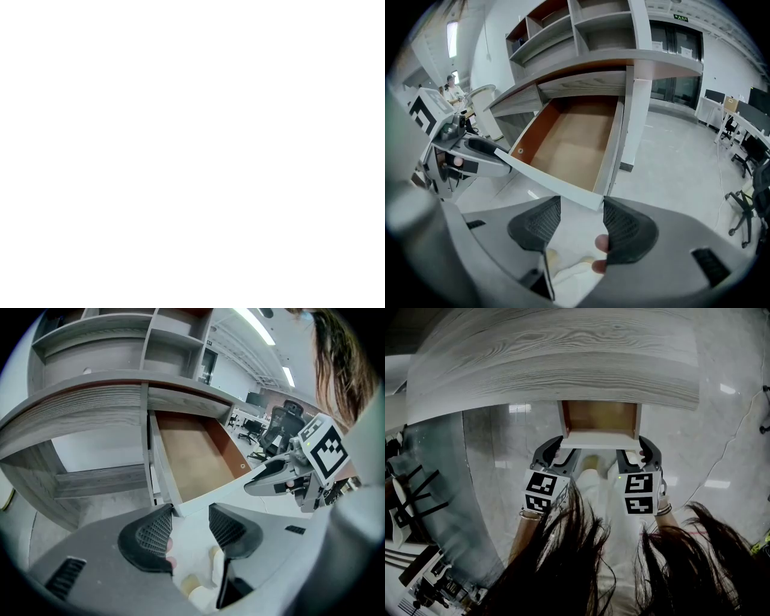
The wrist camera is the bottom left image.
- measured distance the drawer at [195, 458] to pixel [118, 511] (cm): 70.9
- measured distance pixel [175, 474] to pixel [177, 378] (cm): 15.8
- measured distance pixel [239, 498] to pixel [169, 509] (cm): 94.7
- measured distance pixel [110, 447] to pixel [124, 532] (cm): 44.4
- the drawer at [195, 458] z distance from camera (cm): 21.2
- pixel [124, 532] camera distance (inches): 1.7
